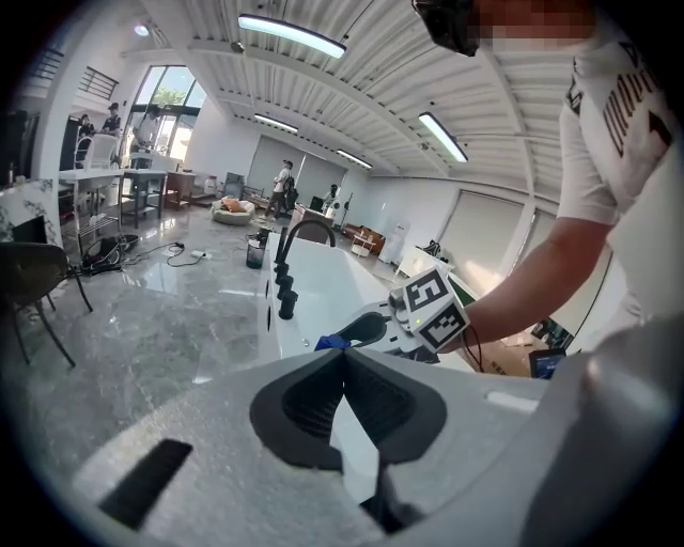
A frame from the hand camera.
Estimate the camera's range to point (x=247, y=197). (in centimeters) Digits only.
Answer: 466.3
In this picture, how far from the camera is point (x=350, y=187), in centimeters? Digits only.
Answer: 564.3
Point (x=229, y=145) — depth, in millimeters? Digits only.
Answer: 3737
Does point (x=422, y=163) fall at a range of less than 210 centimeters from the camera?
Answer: No
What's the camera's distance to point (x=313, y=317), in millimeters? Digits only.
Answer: 1298
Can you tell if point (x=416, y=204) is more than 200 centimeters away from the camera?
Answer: Yes
